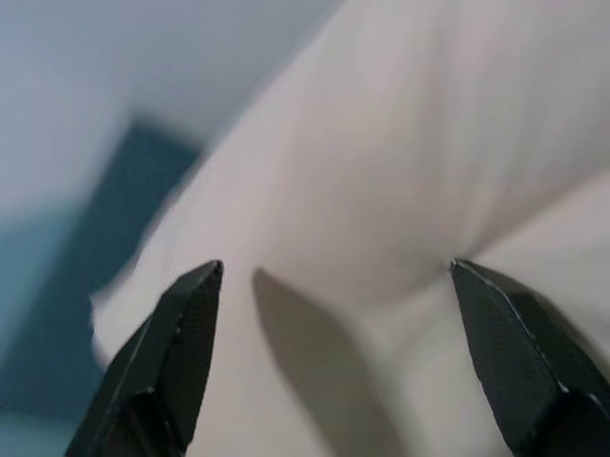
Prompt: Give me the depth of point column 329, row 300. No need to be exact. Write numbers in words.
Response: Twelve centimetres

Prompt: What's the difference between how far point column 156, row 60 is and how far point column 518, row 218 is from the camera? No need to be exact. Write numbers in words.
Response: Seventy-three centimetres

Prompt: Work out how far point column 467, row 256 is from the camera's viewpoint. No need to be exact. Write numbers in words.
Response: Ten centimetres

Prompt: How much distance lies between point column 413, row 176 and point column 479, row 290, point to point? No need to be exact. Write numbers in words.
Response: Three centimetres

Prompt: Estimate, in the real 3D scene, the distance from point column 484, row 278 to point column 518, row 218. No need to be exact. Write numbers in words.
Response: Two centimetres

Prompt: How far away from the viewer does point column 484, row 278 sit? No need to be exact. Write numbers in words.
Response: Nine centimetres

